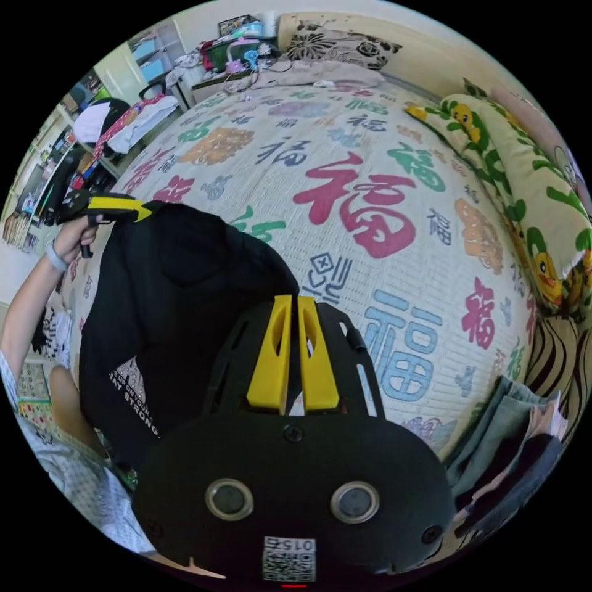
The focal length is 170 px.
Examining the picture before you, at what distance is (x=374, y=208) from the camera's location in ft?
0.817

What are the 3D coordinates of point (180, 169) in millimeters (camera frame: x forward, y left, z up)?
(305, 286, 328)

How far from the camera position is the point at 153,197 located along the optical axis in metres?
0.297

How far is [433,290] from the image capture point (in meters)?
0.224

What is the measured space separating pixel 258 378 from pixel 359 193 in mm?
315

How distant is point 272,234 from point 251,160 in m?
0.200

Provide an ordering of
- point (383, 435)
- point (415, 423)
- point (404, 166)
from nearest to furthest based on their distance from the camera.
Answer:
point (383, 435), point (415, 423), point (404, 166)

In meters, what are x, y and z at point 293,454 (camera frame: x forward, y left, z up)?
(0.039, 0.000, -0.045)

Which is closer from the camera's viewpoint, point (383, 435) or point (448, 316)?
point (383, 435)

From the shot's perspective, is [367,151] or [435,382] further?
[367,151]

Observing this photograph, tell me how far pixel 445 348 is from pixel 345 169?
0.362 meters

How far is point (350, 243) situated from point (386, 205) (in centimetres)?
11.3

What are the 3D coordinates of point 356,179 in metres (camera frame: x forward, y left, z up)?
(0.261, -0.114, 0.223)

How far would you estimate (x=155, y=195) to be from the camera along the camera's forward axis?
297 millimetres

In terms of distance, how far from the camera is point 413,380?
0.205 metres

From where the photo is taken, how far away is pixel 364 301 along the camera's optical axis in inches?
8.91

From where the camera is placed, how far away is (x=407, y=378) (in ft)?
0.676

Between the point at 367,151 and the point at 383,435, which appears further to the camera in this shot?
the point at 367,151

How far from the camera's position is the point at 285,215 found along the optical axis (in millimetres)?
253

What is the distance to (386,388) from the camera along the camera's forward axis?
206 mm

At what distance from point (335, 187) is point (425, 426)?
0.433 metres

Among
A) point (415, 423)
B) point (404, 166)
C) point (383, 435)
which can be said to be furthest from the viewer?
point (404, 166)

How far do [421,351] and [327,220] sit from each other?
0.801ft
